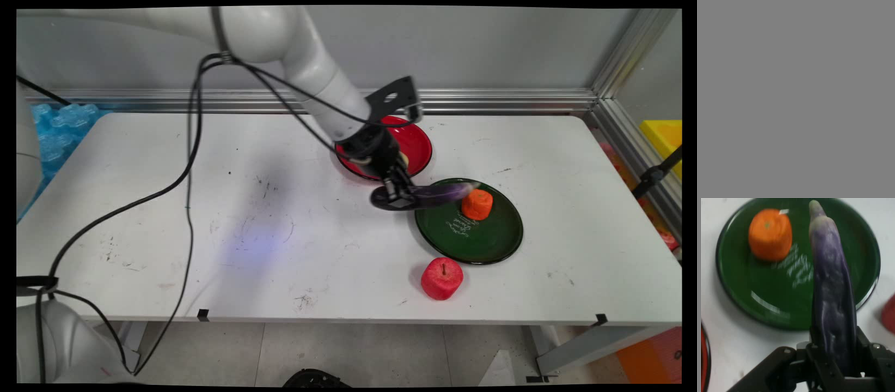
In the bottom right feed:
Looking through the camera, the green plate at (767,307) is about 13.3 in away.
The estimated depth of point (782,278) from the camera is 14.1 in.
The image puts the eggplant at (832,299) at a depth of 6.4 in.
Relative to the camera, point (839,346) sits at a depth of 6.1 in.
